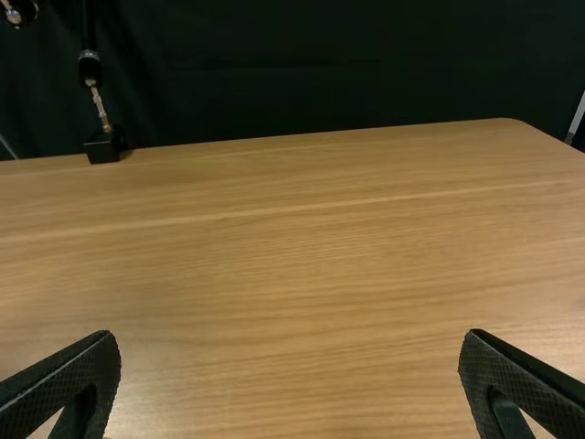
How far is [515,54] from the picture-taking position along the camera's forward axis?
668mm

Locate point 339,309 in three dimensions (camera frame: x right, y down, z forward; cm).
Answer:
(4.4, 7.3, 29.4)

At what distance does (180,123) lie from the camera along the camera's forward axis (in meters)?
0.699

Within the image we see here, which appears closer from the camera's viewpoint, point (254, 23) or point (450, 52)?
point (254, 23)

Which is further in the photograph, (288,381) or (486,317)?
(486,317)

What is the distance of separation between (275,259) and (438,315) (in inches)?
6.03

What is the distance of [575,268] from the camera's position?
1.049ft

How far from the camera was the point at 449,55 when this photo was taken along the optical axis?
661 millimetres

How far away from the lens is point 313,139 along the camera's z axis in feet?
1.954

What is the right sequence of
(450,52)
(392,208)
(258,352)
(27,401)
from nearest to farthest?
(27,401) → (258,352) → (392,208) → (450,52)

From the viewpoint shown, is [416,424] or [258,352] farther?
[258,352]

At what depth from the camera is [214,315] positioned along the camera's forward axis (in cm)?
29.5

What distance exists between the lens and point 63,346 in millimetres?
277

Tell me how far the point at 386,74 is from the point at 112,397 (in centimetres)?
70.4

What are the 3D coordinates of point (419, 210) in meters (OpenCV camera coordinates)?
(0.152, -0.012, 0.408)

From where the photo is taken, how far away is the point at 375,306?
29.5 cm

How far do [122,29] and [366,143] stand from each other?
45.9cm

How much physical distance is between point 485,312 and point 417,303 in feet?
0.174

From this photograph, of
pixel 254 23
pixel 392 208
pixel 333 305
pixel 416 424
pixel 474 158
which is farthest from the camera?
pixel 254 23

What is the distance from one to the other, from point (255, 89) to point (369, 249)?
44.2cm

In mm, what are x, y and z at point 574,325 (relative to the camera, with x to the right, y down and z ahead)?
(221, 80, 270)

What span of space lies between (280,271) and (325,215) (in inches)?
4.12

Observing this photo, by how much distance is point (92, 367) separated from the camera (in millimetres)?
84
